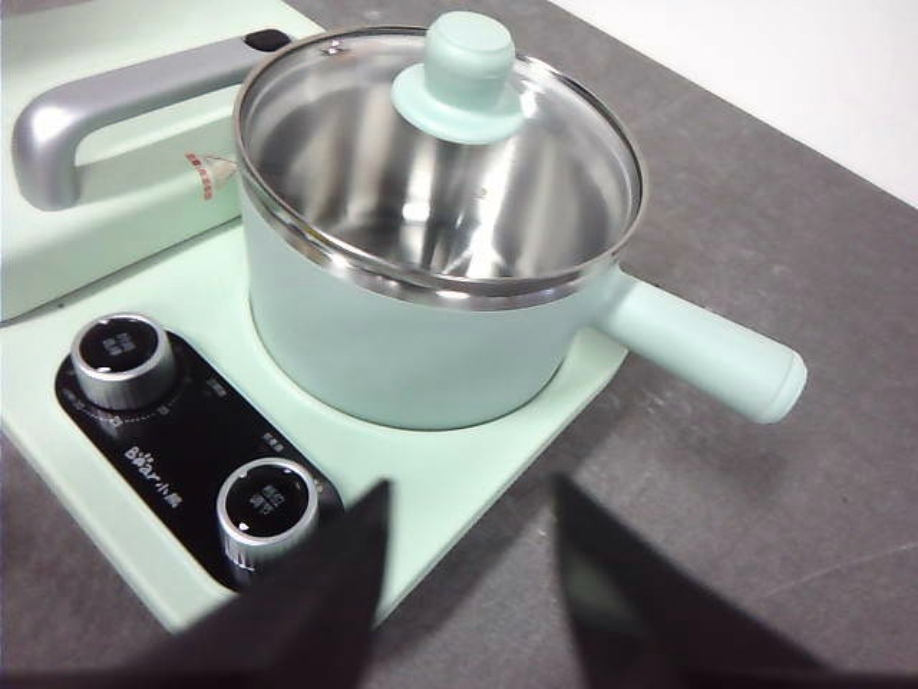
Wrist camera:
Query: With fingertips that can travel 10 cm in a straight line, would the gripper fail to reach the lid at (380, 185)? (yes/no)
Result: yes
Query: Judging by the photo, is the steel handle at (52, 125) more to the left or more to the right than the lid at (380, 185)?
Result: left
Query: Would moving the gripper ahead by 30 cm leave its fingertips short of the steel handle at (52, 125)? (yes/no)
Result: no
